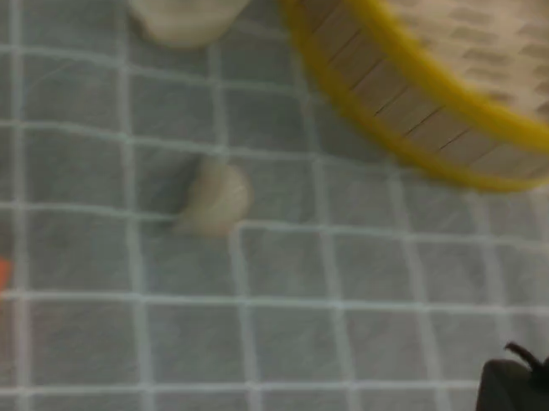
<question>Give a pixel on the grey white-gridded tablecloth, and its distance along the optical axis in mm. (Use 'n/a' if it's out of view.)</question>
<answer>(x=114, y=335), 315 mm</answer>
